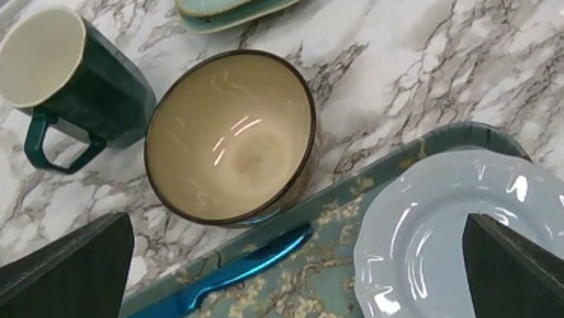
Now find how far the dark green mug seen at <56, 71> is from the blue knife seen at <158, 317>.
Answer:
192mm
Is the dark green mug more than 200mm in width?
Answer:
No
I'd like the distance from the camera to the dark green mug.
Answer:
422mm
